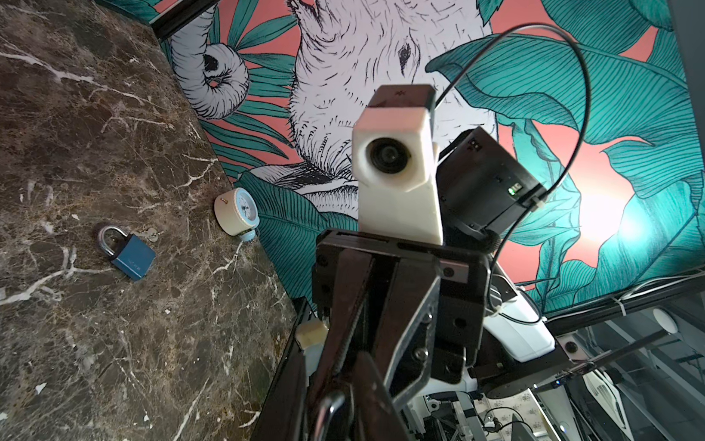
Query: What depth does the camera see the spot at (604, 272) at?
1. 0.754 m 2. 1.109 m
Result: 1.
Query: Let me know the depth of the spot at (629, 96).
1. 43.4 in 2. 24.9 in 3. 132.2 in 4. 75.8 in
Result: 2.
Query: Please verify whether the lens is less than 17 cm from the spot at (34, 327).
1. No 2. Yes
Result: 1.
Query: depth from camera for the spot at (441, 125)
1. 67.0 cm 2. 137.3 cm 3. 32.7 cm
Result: 1.
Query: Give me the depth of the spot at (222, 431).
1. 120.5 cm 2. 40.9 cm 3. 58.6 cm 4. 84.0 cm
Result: 2.
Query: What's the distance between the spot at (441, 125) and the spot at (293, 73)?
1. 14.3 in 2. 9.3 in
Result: 1.
